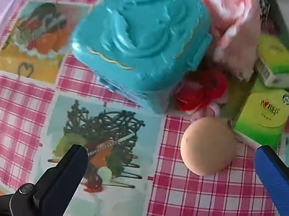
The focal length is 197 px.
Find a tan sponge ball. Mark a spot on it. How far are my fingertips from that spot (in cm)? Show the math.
Where the fingertips would meet: at (169, 141), depth ≈ 13.1 cm
Tan sponge ball: at (208, 147), depth ≈ 16.5 cm
Ahead = object depth - fingertip depth = 16.5 - 13.1 = 3.4 cm
Right of the fingertips ≈ 3.4 cm
Down from the fingertips ≈ 1.4 cm
Total distance = sqrt(ahead^2 + right^2 + down^2) = sqrt(3.4^2 + 3.4^2 + 1.4^2) = 5.0 cm
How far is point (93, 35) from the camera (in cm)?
12.6
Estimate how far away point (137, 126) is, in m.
0.189
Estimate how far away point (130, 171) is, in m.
0.172
